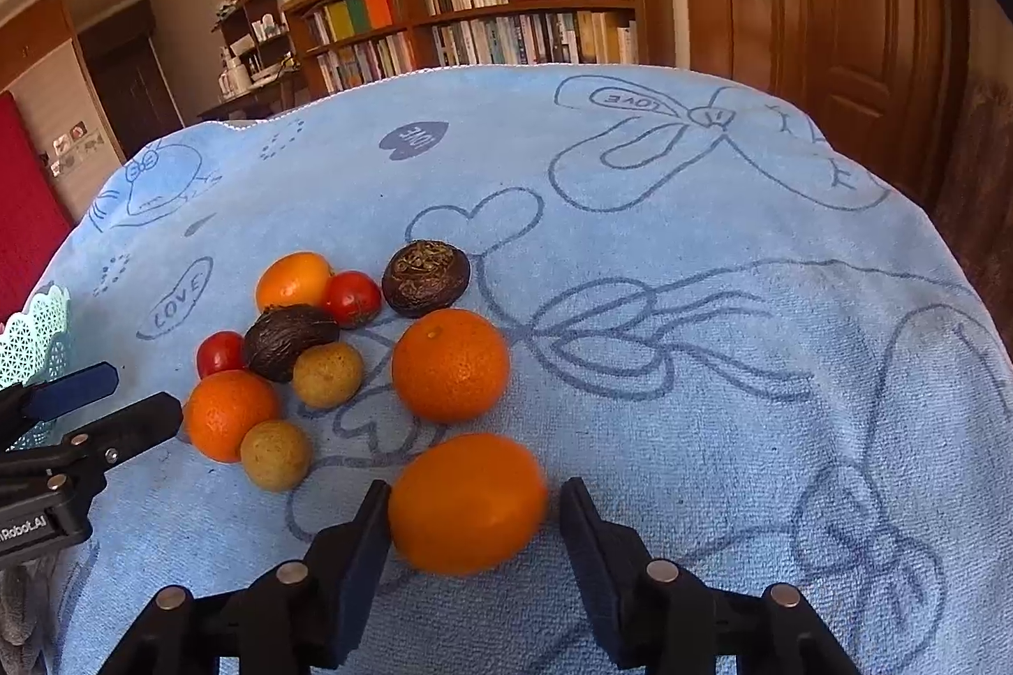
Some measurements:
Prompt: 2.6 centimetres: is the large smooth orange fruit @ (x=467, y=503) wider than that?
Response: yes

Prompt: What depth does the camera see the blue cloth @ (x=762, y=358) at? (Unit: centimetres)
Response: 14.1

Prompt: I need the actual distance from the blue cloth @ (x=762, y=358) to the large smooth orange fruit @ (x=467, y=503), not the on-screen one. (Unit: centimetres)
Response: 12.5

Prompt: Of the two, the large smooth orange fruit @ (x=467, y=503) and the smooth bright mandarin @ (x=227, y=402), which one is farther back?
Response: smooth bright mandarin

